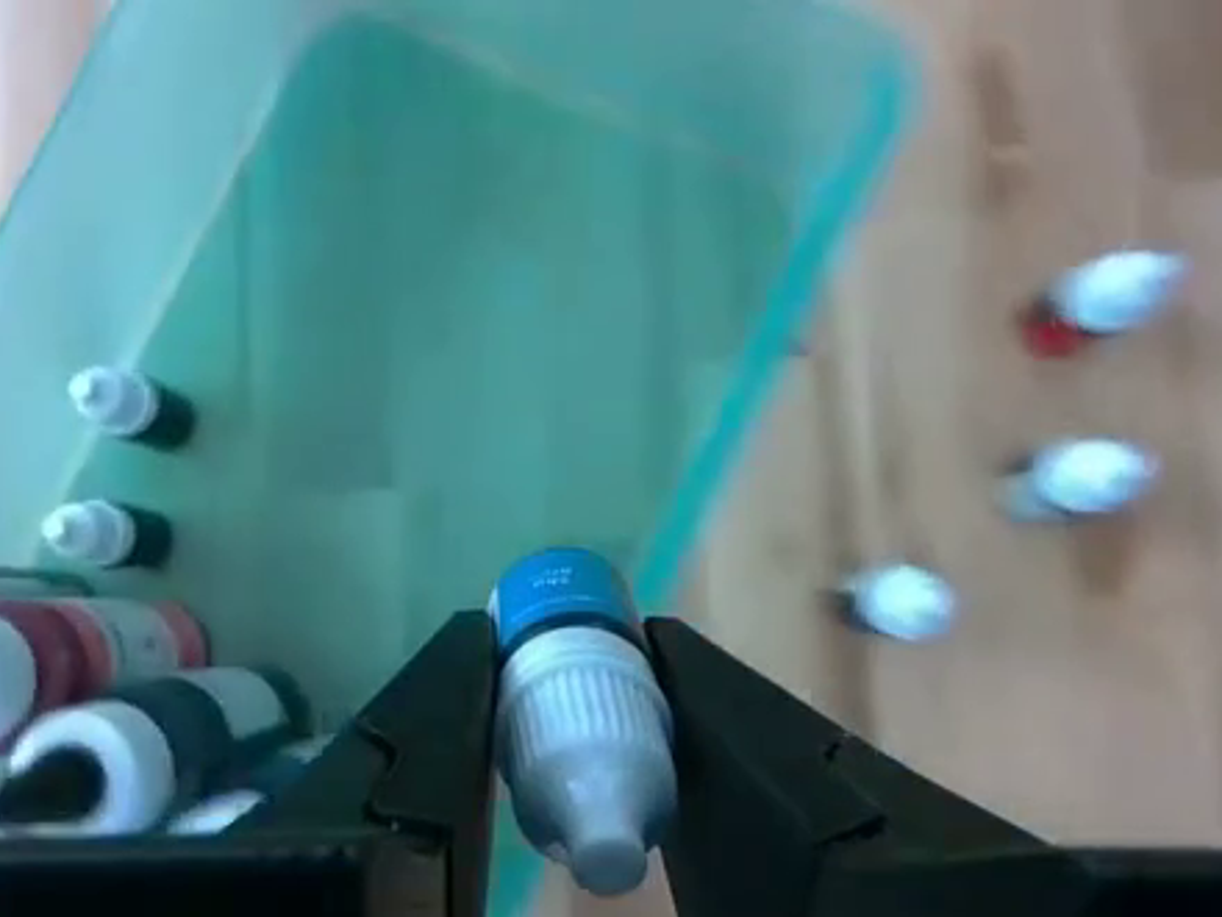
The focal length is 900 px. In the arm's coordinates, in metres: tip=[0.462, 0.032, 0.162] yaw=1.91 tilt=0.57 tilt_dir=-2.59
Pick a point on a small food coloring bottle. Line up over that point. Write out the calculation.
Small food coloring bottle: pixel (579, 751)
Spot straight below the gripper: (589, 666)
Error right in the picture ≈ 0.000 m
Error up in the picture ≈ -0.009 m
Picture right, in the arm's axes = (cos(yaw), sin(yaw)) = (cos(1.91), sin(1.91)) = (-0.333, 0.943)
Picture up, in the arm's axes = (-sin(yaw), cos(yaw)) = (-0.943, -0.333)
Move = error right · picture right + error up · picture up = 0.000 · (-0.333, 0.943) + (-0.009) · (-0.943, -0.333) = (0.008, 0.003) m
Goal = tip + move = (0.462, 0.032) + (0.008, 0.003) = (0.470, 0.035) m
Distance to move = √(0.008² + 0.003²) = 0.009 m
Already lined up (within 0.02 m)? 0.009 < 0.02, so yes
